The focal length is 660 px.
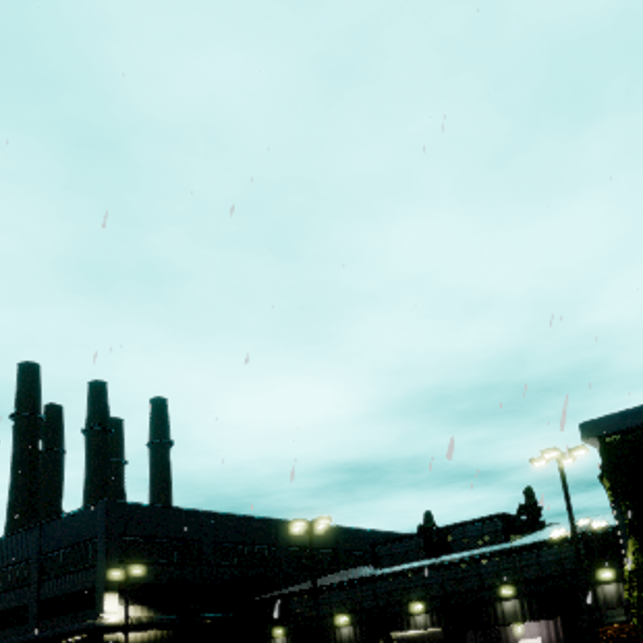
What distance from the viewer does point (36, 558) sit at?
49112 millimetres

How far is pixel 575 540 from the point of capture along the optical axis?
24.5m

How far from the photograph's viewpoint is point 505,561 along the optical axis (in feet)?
117

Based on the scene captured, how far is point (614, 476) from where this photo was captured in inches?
948

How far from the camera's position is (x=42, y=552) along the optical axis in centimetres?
4923

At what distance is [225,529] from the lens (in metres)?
52.3

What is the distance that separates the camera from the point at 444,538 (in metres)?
41.8
